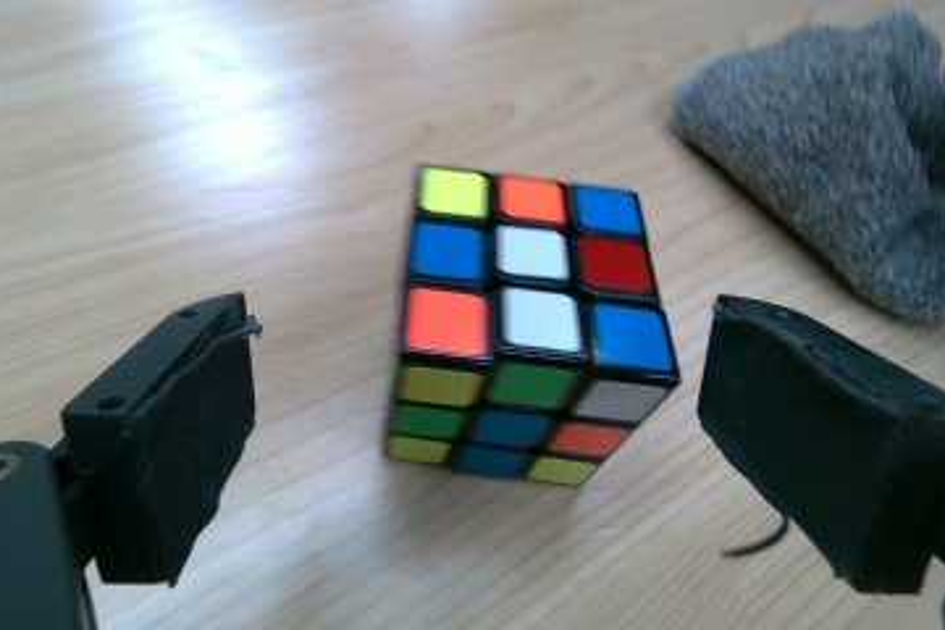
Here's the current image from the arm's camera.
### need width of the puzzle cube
roughly 4.9 centimetres

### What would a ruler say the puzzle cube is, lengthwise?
roughly 7.5 centimetres

